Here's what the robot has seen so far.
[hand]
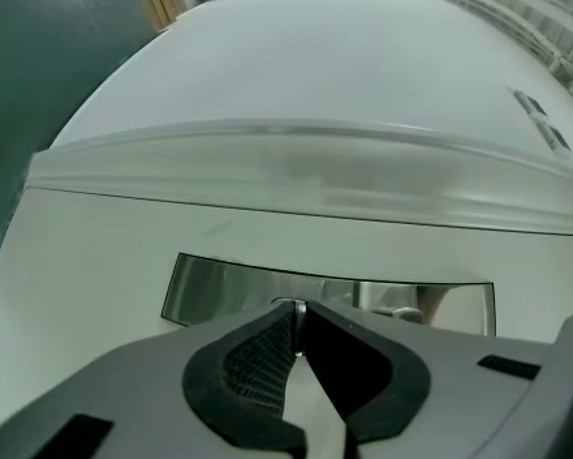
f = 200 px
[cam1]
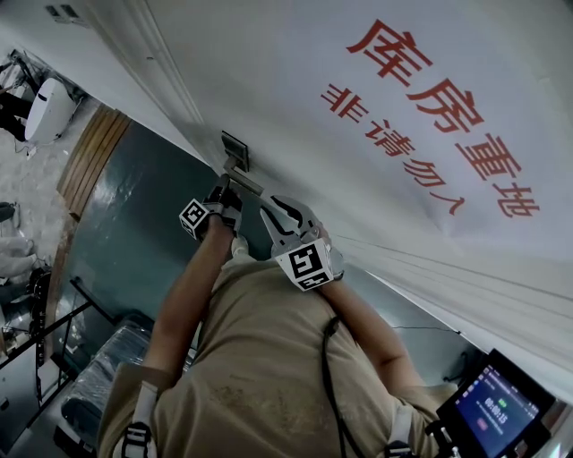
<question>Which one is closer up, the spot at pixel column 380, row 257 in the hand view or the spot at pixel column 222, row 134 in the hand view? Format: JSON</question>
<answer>{"answer": "spot at pixel column 380, row 257 in the hand view"}</answer>
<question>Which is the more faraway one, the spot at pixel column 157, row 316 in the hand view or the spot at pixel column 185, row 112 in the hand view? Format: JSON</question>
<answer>{"answer": "spot at pixel column 185, row 112 in the hand view"}</answer>
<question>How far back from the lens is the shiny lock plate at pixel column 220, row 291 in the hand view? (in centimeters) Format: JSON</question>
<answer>{"answer_cm": 18}</answer>
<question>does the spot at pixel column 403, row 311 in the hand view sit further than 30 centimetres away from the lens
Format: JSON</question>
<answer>{"answer": false}</answer>
